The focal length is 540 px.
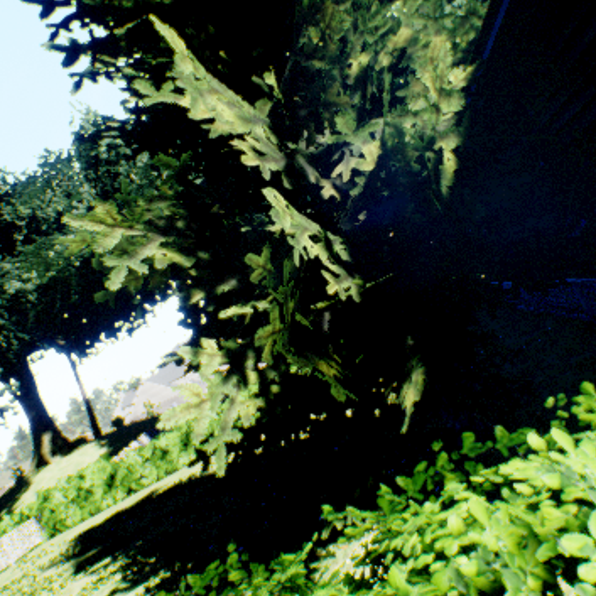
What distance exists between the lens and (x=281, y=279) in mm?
6230

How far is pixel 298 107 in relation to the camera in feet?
22.2

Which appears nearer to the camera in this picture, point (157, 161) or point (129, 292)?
point (157, 161)

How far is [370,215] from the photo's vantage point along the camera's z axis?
21.9ft

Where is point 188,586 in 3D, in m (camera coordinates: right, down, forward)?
(-1.85, 4.78, 10.09)

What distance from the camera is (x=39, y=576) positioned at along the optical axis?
20.1 metres

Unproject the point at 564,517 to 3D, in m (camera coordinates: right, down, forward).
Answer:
(0.72, 0.57, 1.54)

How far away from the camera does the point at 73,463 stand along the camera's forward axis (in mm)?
50934

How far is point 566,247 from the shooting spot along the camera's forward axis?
7.18 m

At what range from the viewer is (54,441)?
54.8m

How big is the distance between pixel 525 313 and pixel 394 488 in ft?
35.4

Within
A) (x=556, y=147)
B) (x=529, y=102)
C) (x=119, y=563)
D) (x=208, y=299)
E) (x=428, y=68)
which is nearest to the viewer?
(x=428, y=68)

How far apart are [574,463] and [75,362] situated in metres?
62.9

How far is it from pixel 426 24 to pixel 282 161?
2.83 meters

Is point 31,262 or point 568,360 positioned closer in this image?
point 568,360

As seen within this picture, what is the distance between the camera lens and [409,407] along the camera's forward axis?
640 cm

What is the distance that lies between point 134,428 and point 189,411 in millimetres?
50670

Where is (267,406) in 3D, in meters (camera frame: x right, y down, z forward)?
(-0.38, 1.33, 7.29)

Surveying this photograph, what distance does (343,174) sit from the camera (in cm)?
717

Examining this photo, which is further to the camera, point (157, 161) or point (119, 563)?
point (119, 563)

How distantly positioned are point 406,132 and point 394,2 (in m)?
3.23

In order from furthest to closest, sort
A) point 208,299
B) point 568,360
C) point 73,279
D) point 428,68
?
1. point 73,279
2. point 568,360
3. point 208,299
4. point 428,68

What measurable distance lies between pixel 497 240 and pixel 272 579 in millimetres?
5008
